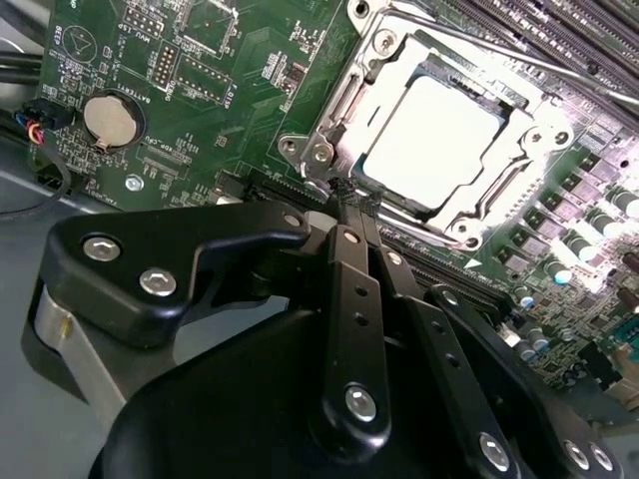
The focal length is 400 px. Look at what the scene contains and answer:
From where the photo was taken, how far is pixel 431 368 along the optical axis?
0.078 metres

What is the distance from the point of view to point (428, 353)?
8.2 centimetres

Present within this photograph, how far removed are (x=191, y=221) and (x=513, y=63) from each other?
0.127 metres

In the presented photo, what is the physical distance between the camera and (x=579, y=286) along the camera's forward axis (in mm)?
195

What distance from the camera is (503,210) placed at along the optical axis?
0.567 ft

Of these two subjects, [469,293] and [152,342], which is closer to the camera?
[152,342]

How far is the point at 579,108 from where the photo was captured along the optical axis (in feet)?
0.496

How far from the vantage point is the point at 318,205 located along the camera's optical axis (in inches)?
6.85

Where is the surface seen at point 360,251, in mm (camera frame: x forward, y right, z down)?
(114, 12, 4)

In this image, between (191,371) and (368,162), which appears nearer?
(191,371)

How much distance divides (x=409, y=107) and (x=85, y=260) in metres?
0.118

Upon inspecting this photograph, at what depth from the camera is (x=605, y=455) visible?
0.080m

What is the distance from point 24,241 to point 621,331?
10.97 inches

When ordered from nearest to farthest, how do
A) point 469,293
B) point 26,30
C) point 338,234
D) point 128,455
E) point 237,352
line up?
point 128,455 → point 237,352 → point 338,234 → point 26,30 → point 469,293

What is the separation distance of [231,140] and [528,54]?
4.56 inches

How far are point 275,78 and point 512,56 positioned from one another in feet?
0.285

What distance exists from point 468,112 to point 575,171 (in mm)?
58

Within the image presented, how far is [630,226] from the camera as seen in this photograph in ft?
0.580

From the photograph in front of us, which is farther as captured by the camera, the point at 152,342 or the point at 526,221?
the point at 526,221

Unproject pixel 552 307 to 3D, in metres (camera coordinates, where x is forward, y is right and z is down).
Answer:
(0.202, 0.121, 0.036)

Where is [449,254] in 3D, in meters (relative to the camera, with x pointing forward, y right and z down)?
(0.187, 0.062, 0.008)

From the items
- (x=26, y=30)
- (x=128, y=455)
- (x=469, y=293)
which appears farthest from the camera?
(x=469, y=293)

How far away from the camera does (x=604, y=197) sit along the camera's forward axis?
0.557 feet
